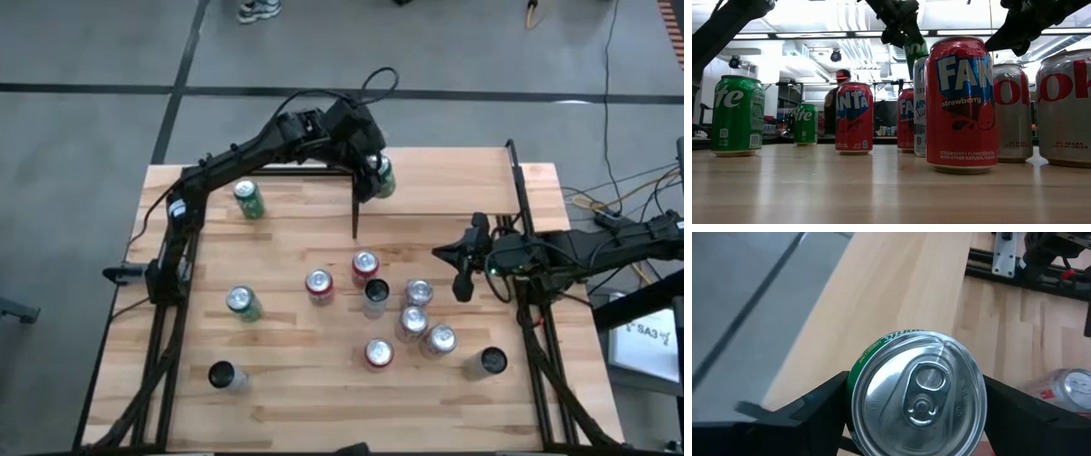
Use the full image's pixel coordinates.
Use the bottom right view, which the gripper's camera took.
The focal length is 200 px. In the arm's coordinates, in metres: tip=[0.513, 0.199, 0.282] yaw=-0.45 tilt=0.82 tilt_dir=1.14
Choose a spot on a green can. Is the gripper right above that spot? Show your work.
Green can: at (917, 395)
Spot straight below the gripper: (912, 380)
Error right in the image ~ 0.000 m
Error up in the image ~ -0.016 m
Image right, in the arm's axes = (cos(yaw), sin(yaw)) = (cos(-0.45), sin(-0.45)) = (0.900, -0.435)
Image up, in the arm's axes = (-sin(yaw), cos(yaw)) = (0.435, 0.900)
Move = error right * image right + error up * image up = 0.000 * (0.900, -0.435) + (-0.016) * (0.435, 0.900) = (-0.007, -0.014) m
New position = tip + move = (0.513, 0.199) + (-0.007, -0.014) = (0.506, 0.185) m
Distance to move = sqrt((-0.007)**2 + (-0.014)**2) = 0.016 m
Lined up (within 0.02 m)? 0.016 < 0.02, so yes
